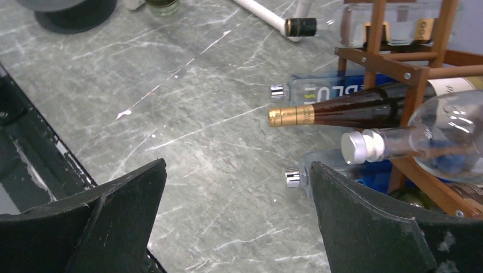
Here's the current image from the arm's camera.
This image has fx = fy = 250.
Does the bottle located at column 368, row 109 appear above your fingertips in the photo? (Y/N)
Y
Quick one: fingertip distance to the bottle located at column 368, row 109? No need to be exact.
0.27 m
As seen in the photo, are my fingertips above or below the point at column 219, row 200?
above
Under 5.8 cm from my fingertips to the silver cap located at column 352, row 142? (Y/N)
N
